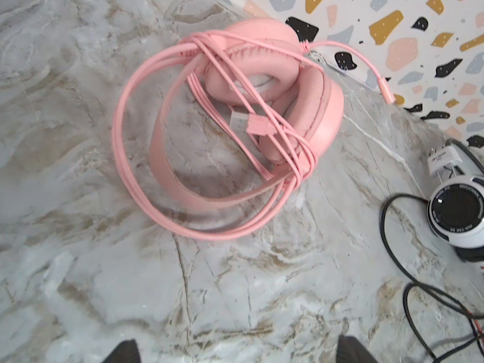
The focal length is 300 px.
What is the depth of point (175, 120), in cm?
30.7
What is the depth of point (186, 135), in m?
0.31
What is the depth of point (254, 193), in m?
0.28
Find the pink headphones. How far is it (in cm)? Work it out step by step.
Position in the image: (292, 128)
Endpoints: (171, 47), (301, 182)
Size in the image = √((301 − 171)² + (182 − 47)²) = 187 px
True size ≈ 16.6 cm
Depth = focal length × true size / size in the image = 300 × 16.6 / 187 = 26.6 cm
